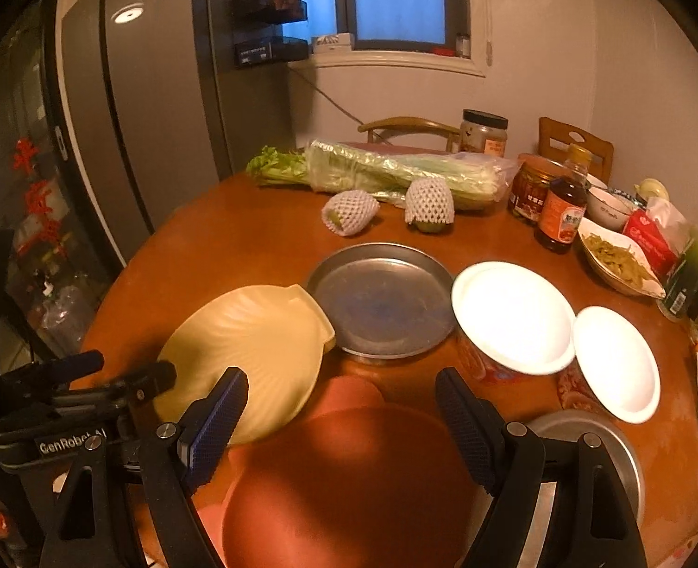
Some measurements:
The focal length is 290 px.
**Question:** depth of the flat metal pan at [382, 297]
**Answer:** Roughly 0.265 metres.

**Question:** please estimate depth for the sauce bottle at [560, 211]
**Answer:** Roughly 0.286 metres.

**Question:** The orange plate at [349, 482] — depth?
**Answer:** Roughly 0.137 metres.

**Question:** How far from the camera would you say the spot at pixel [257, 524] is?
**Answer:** Roughly 0.112 metres.

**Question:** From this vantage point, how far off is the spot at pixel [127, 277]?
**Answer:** Roughly 0.304 metres.

